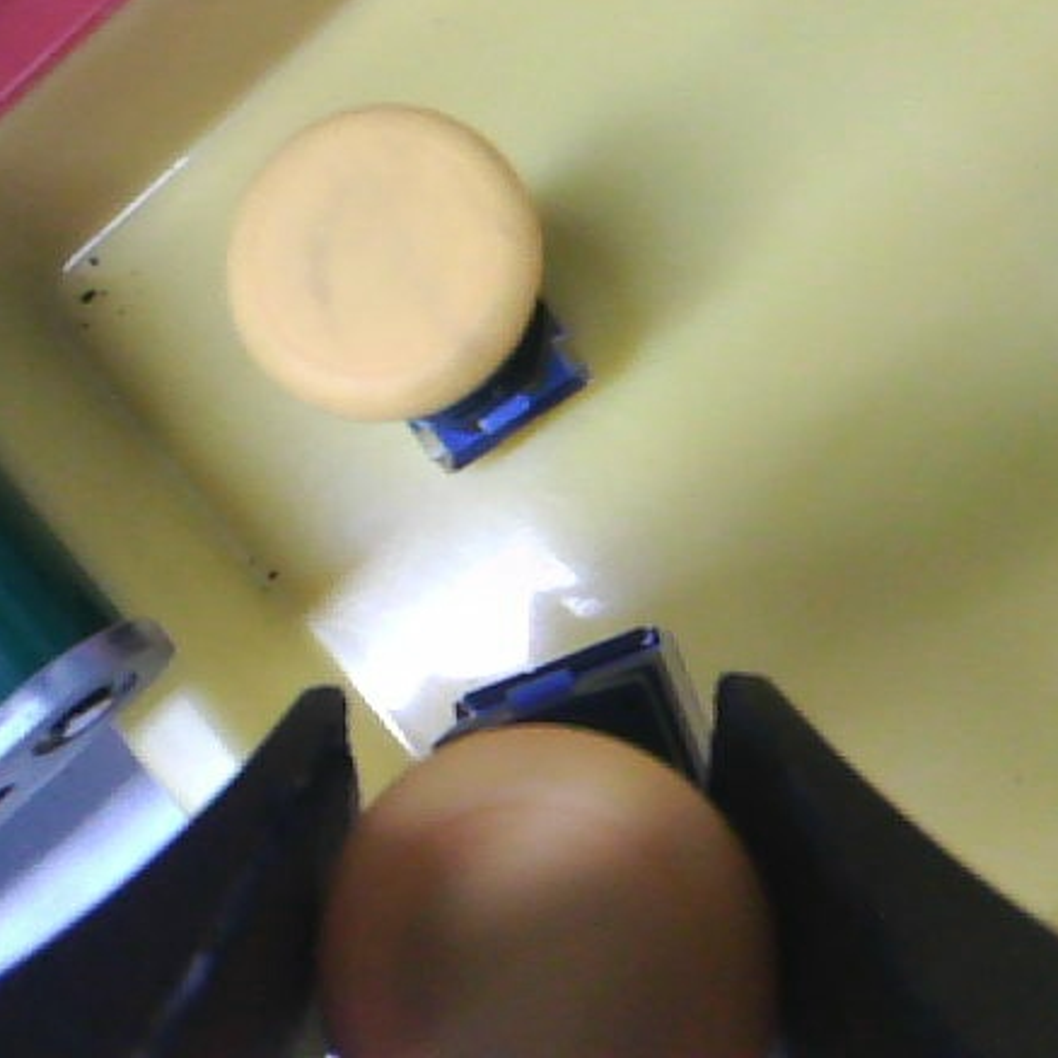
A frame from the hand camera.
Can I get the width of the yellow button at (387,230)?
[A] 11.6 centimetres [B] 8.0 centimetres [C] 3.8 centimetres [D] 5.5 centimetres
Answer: C
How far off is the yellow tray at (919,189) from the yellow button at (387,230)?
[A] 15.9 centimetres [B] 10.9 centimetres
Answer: B
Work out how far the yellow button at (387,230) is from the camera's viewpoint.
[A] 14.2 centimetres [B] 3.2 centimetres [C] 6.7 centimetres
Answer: A
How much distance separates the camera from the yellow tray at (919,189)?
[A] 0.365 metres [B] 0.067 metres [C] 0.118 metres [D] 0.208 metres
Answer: D
